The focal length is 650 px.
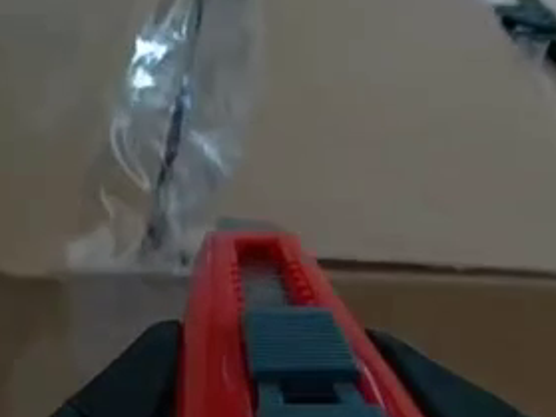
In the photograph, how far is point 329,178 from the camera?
0.709ft

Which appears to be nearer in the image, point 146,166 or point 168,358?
point 168,358

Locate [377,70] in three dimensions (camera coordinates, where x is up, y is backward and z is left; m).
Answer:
(0.057, -0.276, -0.040)

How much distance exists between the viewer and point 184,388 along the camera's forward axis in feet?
0.254

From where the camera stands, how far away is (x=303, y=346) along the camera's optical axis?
0.083 meters

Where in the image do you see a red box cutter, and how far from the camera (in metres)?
(278, 378), 0.077 metres

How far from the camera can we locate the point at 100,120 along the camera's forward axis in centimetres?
23.6

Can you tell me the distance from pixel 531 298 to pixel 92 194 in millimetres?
136

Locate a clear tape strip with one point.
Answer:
(164,100)

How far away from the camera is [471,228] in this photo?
0.666 ft

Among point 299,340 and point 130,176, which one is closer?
point 299,340

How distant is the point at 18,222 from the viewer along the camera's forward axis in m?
0.192

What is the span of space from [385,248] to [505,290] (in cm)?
3.6

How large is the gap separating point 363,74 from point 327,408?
218 millimetres

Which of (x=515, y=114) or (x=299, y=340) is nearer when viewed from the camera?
(x=299, y=340)

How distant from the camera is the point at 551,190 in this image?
22.2 centimetres

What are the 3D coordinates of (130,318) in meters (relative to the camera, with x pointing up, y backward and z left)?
(-0.033, -0.191, 0.045)

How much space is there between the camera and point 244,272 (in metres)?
0.110

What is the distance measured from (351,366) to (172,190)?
0.449 ft
